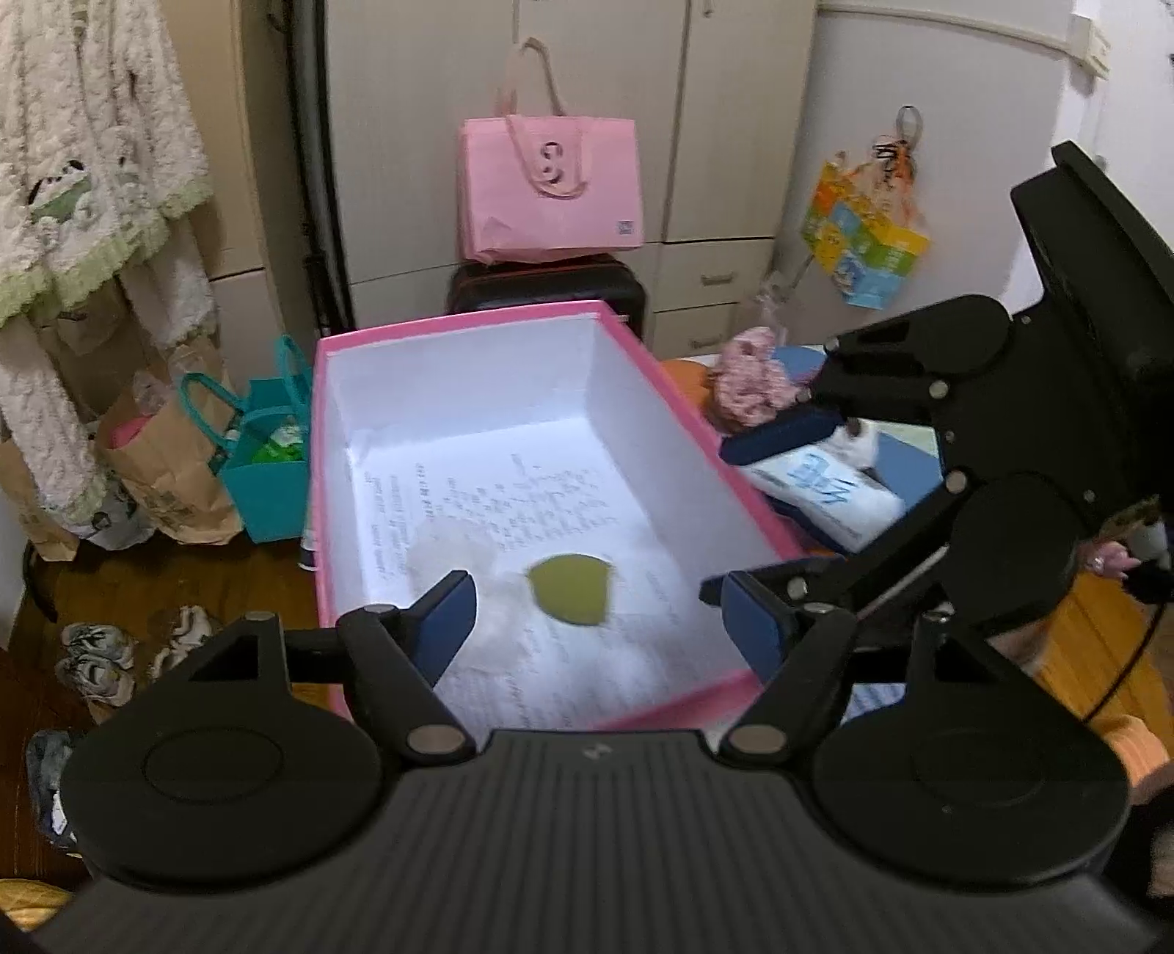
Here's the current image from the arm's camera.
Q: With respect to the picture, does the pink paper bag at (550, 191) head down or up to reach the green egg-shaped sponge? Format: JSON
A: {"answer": "down"}
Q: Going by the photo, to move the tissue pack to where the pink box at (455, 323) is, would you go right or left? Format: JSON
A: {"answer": "left"}
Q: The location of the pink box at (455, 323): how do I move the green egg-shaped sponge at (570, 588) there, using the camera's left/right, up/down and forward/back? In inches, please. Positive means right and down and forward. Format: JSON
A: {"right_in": -3.2, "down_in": -6.5, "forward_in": 2.1}
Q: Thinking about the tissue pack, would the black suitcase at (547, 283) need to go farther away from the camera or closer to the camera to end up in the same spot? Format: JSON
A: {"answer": "closer"}
